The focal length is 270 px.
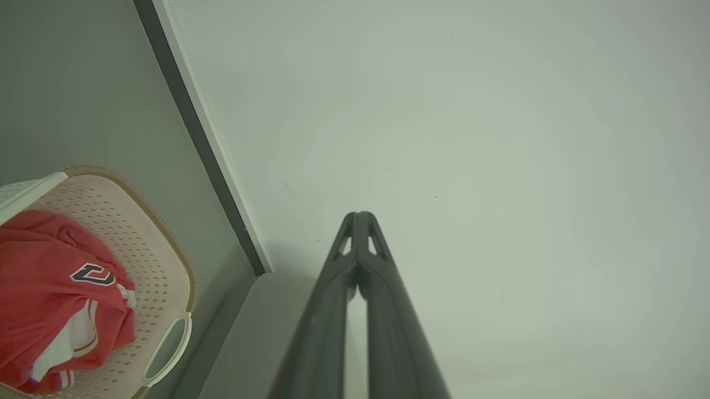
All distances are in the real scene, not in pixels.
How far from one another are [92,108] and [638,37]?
0.93 m

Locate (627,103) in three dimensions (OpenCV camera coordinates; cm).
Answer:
(49.8, -20.3, 46.5)

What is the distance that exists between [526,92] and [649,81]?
0.713ft

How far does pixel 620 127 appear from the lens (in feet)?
1.58

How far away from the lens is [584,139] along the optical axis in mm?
502

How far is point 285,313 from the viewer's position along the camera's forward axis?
0.64m

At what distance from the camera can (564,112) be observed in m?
0.49

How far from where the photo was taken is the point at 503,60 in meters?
0.47

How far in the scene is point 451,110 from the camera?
0.52m

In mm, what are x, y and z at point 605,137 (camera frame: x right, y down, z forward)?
(477, -146, 495)

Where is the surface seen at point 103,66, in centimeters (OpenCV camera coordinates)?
(-43.0, -25.1, 43.0)

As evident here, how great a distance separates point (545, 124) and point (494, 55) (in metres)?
0.16

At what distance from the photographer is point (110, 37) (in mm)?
435

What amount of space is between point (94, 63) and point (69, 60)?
40 mm

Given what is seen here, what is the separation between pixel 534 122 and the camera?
19.83 inches

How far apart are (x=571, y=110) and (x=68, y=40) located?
0.85 metres

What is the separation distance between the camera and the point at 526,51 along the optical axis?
0.46m
